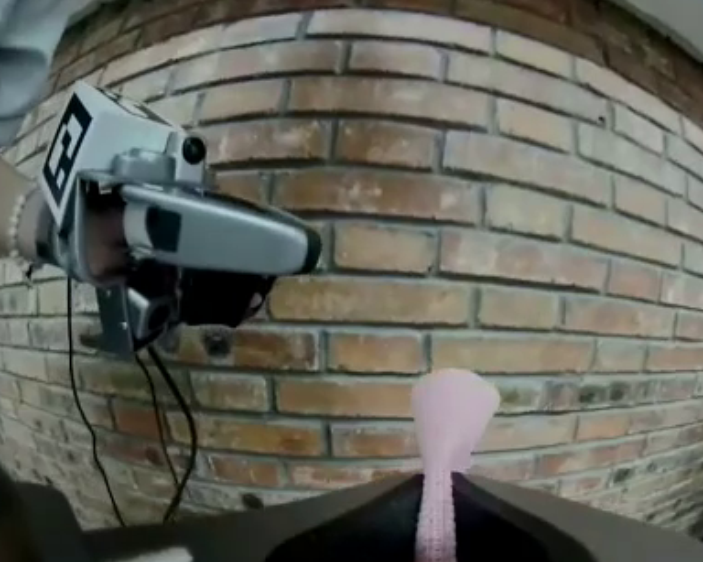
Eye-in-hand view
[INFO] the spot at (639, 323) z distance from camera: 26.8 centimetres
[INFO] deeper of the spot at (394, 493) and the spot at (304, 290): the spot at (304, 290)
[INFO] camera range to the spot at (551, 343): 29.2 centimetres
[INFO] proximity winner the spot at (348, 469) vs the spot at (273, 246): the spot at (273, 246)
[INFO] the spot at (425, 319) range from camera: 31.6 centimetres
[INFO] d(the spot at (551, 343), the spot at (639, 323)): 17.2 centimetres
